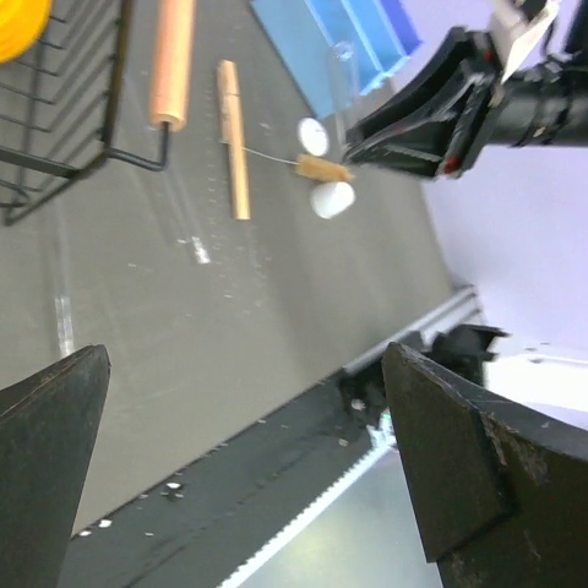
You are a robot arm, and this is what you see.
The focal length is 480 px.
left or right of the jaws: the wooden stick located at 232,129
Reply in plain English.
With the gripper as reference, the wooden stick located at 232,129 sits to the left.

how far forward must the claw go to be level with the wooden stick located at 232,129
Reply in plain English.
The gripper's remaining advance to be level with the wooden stick located at 232,129 is 15 in.

